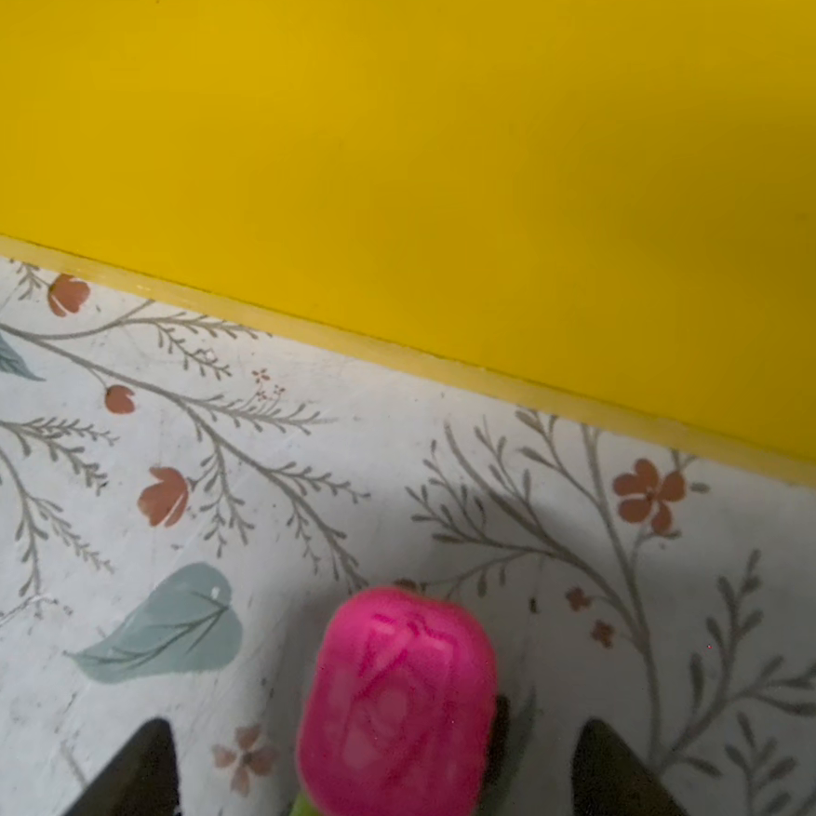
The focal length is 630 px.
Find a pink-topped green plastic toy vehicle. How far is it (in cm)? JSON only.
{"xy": [398, 718], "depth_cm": 8.7}
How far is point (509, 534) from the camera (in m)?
0.12
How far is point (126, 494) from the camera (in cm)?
13.2
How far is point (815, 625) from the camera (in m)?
0.11
